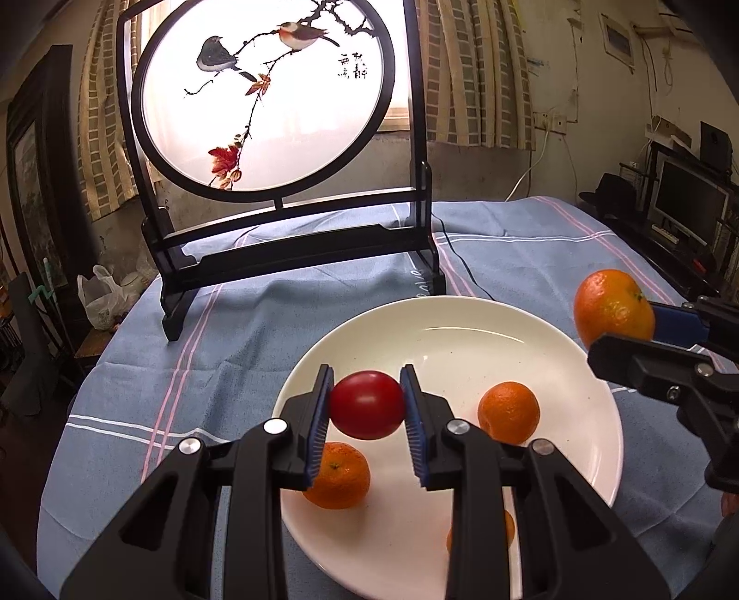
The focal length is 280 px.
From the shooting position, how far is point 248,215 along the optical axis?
301 millimetres

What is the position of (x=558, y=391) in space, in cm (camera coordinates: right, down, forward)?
(16.0, 7.3, 18.8)

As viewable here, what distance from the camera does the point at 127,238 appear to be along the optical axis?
91.5 centimetres

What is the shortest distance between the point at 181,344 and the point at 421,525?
1.004ft

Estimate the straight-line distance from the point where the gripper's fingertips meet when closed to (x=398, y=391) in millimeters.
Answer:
29

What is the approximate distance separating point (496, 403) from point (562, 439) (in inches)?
2.99

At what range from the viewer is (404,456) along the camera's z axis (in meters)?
0.173

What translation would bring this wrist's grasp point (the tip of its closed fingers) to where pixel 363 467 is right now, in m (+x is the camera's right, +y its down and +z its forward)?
(-0.001, 0.061, 0.016)

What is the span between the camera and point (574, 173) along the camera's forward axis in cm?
90.2

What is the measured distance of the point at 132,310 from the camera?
0.335m

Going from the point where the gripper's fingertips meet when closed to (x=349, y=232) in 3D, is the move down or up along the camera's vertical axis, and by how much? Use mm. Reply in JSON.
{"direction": "up", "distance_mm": 121}

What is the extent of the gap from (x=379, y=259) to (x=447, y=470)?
0.348 meters

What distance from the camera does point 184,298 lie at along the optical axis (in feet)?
1.090

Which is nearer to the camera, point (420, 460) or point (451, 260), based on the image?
point (420, 460)

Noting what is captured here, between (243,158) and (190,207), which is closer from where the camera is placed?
(243,158)

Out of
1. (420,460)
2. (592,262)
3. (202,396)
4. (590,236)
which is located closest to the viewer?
(420,460)

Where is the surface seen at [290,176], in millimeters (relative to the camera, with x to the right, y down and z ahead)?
(-83, -141, 286)

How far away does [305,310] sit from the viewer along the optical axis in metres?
0.318

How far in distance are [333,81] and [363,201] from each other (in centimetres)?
14.8

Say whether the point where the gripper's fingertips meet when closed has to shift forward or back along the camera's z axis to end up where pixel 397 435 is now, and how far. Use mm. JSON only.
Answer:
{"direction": "forward", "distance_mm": 56}

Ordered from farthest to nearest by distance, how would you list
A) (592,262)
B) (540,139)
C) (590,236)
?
(540,139) > (590,236) > (592,262)

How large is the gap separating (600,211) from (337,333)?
1254mm

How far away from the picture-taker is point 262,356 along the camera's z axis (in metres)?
0.264

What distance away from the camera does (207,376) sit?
0.242 m

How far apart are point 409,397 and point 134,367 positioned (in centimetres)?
32.8

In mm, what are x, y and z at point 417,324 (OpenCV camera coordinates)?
(48, 20, 258)

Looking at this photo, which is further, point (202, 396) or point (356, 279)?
point (356, 279)
